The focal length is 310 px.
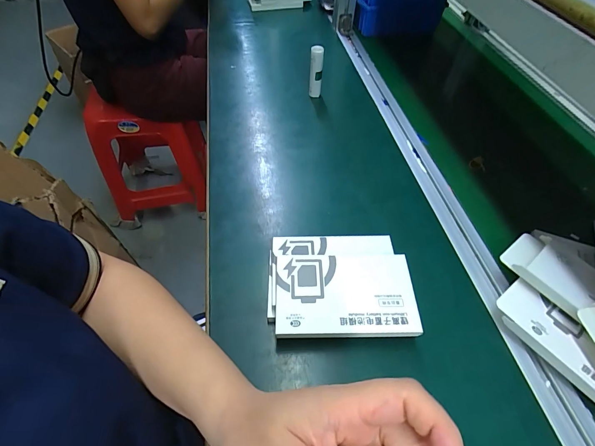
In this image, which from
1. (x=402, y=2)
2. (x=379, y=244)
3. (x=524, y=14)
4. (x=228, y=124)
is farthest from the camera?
(x=524, y=14)

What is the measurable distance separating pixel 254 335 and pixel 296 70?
50.2 cm

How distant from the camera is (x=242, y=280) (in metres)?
0.361

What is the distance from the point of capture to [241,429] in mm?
172

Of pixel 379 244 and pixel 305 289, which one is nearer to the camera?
pixel 305 289

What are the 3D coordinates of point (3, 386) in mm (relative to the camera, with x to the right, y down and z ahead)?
(-152, 85, 162)

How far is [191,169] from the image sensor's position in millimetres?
1227

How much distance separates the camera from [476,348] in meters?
0.315

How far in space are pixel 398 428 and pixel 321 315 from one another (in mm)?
137

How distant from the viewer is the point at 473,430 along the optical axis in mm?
275

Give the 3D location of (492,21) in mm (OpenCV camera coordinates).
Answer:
(493, -509, 792)

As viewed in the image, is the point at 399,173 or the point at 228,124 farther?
the point at 228,124

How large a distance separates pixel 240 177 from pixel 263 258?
141mm

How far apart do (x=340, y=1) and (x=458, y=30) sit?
0.299 meters

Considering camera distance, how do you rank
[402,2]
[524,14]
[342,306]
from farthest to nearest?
[524,14]
[402,2]
[342,306]

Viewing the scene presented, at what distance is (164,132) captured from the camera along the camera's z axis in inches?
38.96

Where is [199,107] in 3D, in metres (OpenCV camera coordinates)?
(-0.324, -0.380, 1.034)

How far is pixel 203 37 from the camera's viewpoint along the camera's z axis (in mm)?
912

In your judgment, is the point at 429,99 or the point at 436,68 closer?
the point at 436,68

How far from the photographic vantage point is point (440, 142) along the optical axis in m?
1.071

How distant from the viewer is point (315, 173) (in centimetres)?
46.7

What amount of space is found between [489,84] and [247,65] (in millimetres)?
696

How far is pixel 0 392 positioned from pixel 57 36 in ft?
5.770
